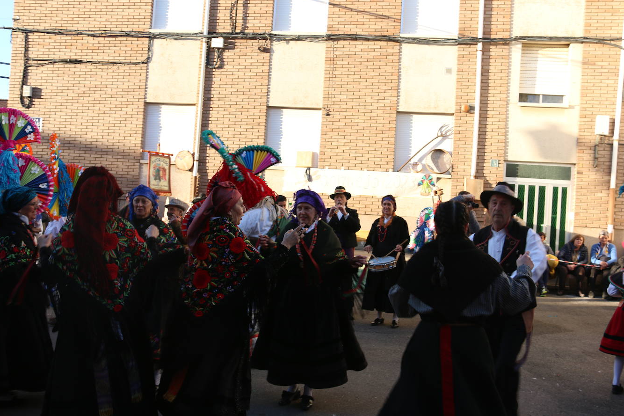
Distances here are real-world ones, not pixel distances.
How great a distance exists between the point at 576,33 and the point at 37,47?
1307cm

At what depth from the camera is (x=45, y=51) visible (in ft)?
47.8

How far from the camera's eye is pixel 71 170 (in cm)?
800

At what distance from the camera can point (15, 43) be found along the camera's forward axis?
1463cm

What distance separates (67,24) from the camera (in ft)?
47.7

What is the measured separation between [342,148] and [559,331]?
6.69 metres

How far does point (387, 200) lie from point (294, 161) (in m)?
5.38

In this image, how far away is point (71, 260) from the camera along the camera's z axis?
395 centimetres

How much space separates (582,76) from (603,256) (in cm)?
419

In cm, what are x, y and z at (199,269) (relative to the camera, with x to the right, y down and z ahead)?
(-79, 43, 404)

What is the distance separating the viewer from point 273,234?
6123 mm

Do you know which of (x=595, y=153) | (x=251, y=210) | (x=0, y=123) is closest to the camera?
(x=251, y=210)

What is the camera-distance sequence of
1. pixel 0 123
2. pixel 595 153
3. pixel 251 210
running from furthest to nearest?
1. pixel 595 153
2. pixel 0 123
3. pixel 251 210

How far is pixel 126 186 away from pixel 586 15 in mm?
11634

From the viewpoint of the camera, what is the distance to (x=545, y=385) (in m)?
5.96

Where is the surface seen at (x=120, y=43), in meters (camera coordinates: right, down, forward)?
(-4.73, -4.06, 14.34)

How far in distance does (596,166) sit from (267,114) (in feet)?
25.5

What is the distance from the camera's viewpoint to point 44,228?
10238 mm

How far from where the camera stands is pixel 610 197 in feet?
43.2

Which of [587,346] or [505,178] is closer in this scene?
[587,346]

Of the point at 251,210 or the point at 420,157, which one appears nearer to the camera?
the point at 251,210

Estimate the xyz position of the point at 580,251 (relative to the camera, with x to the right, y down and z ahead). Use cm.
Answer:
(593, 95, 1286)

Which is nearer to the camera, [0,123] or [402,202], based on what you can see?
[0,123]
